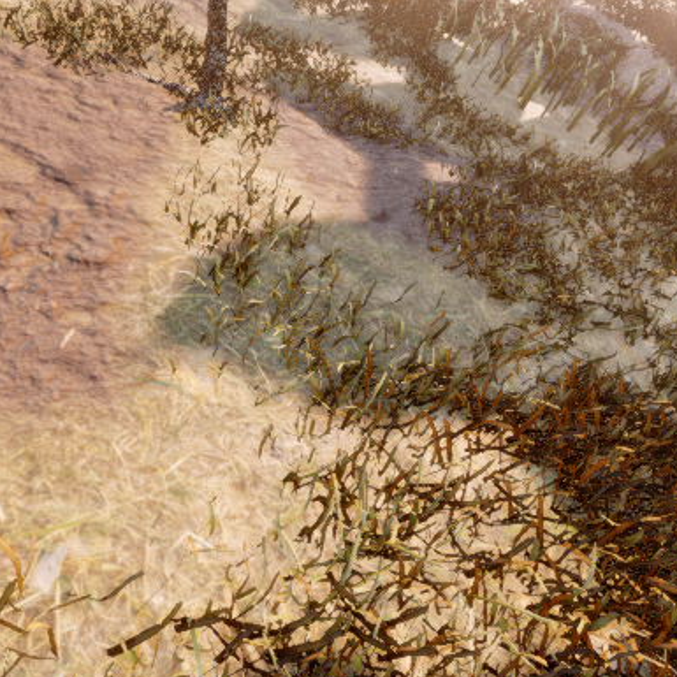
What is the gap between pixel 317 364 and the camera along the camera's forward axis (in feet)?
13.3

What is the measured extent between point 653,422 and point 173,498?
4.63 metres

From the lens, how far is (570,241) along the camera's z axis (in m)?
7.49

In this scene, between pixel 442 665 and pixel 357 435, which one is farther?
pixel 357 435

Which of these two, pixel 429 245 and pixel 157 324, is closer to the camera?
pixel 157 324

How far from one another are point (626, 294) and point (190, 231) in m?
5.37

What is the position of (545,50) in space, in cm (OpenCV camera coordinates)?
(490, -696, 1362)

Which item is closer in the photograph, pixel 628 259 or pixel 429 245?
pixel 429 245

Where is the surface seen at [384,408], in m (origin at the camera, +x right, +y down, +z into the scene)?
(0.27, 0.43, 3.86)

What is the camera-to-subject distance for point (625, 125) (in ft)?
35.2

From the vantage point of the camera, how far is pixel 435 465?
13.3ft

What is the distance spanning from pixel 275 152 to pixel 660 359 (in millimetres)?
4906

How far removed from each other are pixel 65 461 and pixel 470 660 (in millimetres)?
2337

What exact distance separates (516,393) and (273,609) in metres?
2.71

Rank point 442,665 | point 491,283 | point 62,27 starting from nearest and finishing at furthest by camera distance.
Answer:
point 442,665
point 491,283
point 62,27

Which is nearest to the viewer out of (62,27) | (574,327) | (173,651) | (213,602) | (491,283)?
(173,651)

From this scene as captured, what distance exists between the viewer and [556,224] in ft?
25.3

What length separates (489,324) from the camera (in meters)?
5.56

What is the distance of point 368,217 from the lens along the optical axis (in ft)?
20.3

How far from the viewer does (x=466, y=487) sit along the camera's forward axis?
4040 mm

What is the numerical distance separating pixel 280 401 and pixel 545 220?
4.99 meters

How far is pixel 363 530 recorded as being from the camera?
3140 millimetres

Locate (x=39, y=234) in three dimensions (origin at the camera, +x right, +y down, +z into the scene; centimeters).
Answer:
(-241, -83, 416)
